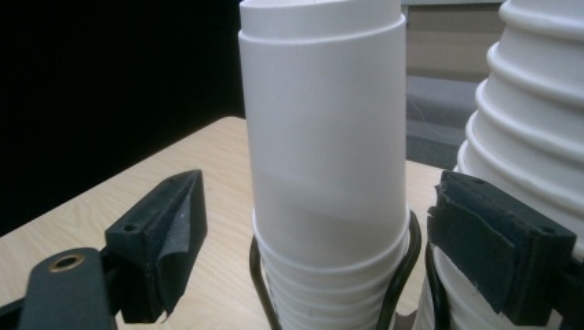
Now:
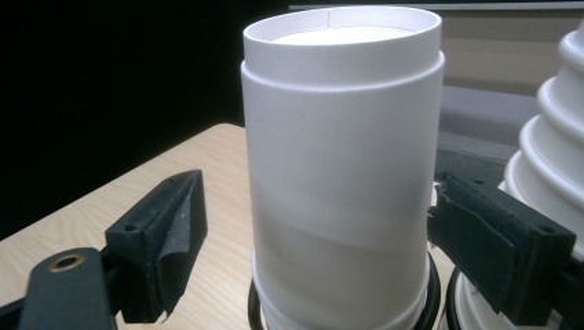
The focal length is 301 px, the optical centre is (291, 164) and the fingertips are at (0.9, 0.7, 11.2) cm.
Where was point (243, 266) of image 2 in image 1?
[248, 244]
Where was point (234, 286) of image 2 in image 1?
[239, 262]
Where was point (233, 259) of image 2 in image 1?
[239, 238]
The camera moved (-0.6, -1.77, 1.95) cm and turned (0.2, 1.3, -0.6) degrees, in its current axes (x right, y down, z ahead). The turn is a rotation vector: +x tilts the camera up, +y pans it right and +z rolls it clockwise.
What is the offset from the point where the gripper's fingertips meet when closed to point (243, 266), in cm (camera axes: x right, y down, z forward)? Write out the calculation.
Same point in image 1: (248, 244)
Lens distortion: small
Corrected for the turn = (248, 244) rotated by (-0.2, -1.3, 0.6) degrees = (240, 245)
Disparity in y = 245 - 266 = -21 px
Pixels from centre = 245 - 164 = 81 px
Depth = (focal length · move down - pixels from centre · move ahead) / disparity = (301 · (-1.77) - 81 · 1.95) / (-21) = (-532.77 - 157.95) / (-21) = -690.72 / (-21) = 32.9 cm
Right of the camera = (x - centre x) · depth / focal length = (243 - 291) · 32.9 / 301 = -5.2 cm
Down from the camera = (y - centre y) · depth / focal length = (266 - 164) · 32.9 / 301 = 11.1 cm
Offset = (right, down, depth) - fingertips = (-5.2, 11.1, 32.9) - (0.9, 0.7, 11.2) = (-6.1, 10.4, 21.7) cm
Would the fingertips close on that exact spot? no
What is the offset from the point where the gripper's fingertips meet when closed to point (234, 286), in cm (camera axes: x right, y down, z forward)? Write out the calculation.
Same point in image 1: (239, 262)
Lens distortion: small
Corrected for the turn = (239, 262) rotated by (-0.2, -1.3, 0.6) degrees = (231, 263)
Disparity in y = 263 - 286 = -23 px
Pixels from centre = 263 - 164 = 99 px
Depth = (focal length · move down - pixels from centre · move ahead) / disparity = (301 · (-1.77) - 99 · 1.95) / (-23) = (-532.77 - 193.05) / (-23) = -725.82 / (-23) = 31.6 cm
Right of the camera = (x - centre x) · depth / focal length = (234 - 291) · 31.6 / 301 = -6.0 cm
Down from the camera = (y - centre y) · depth / focal length = (286 - 164) · 31.6 / 301 = 12.8 cm
Offset = (right, down, depth) - fingertips = (-6.0, 12.8, 31.6) - (0.9, 0.7, 11.2) = (-6.9, 12.1, 20.4) cm
Would the fingertips close on that exact spot? no
